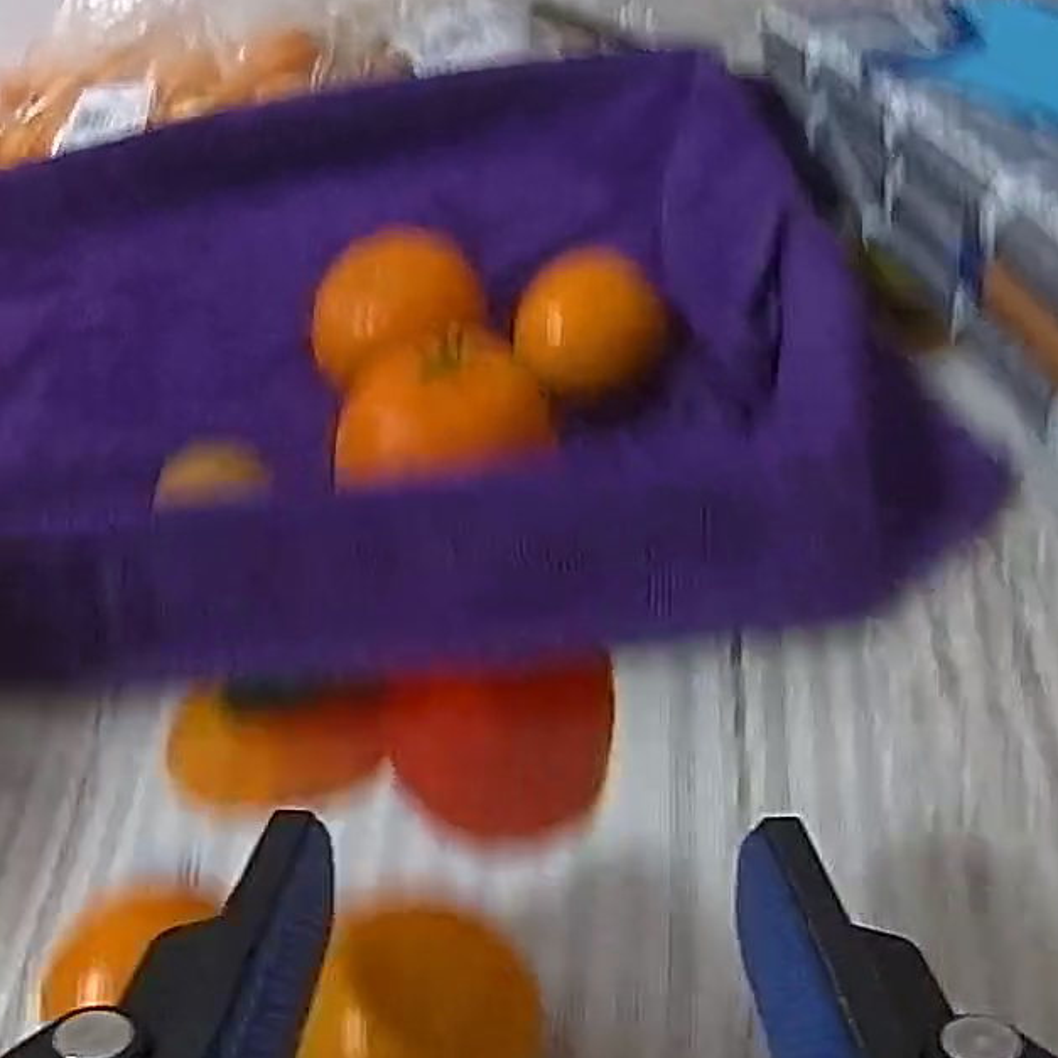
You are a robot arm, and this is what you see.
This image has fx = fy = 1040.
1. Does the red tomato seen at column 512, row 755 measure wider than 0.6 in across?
yes
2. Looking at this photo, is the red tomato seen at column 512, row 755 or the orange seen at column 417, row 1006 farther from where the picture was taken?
red tomato
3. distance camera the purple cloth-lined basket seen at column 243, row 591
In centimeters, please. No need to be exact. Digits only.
18
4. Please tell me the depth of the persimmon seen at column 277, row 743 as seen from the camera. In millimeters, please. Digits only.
185
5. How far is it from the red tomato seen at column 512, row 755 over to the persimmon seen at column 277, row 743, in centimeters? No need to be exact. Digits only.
4
